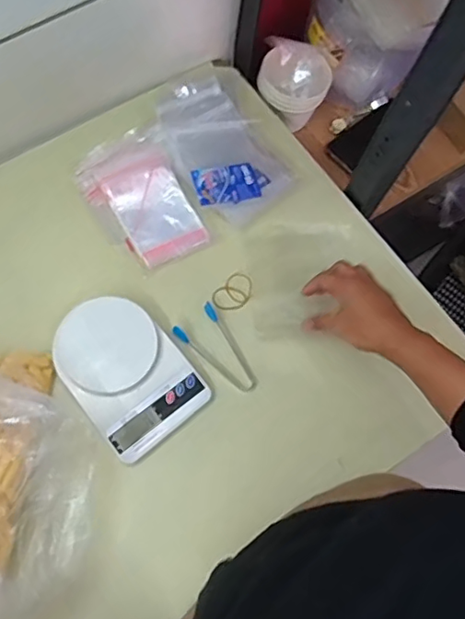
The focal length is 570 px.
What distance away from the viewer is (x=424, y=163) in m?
0.936

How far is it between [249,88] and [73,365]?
48.8cm

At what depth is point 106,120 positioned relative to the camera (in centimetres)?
79.9

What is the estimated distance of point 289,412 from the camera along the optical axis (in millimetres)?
684

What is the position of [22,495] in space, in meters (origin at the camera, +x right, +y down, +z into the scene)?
(-0.223, 0.197, 0.585)

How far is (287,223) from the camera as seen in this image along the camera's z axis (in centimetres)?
75.9

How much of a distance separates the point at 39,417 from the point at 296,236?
0.398 m

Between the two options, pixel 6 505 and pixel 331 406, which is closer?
pixel 6 505

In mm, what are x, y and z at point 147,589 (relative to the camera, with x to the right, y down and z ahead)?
(-91, 296, 605)

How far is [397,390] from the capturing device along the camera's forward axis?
718 millimetres

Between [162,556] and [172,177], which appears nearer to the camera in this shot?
[162,556]

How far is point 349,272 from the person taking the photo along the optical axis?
2.192 feet

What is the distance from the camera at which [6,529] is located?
58.0cm

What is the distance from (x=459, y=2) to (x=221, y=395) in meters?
0.457

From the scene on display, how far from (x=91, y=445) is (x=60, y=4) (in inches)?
18.95

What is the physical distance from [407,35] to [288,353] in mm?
435

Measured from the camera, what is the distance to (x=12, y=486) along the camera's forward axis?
0.571 meters

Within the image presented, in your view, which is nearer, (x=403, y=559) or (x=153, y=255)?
(x=403, y=559)

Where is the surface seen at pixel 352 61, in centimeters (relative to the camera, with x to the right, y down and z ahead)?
(18.6, -39.2, 90.6)

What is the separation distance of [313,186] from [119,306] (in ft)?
1.031

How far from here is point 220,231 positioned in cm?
74.6

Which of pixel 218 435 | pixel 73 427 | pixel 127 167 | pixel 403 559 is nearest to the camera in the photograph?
pixel 403 559

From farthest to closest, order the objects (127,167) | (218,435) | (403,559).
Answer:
(127,167) → (218,435) → (403,559)
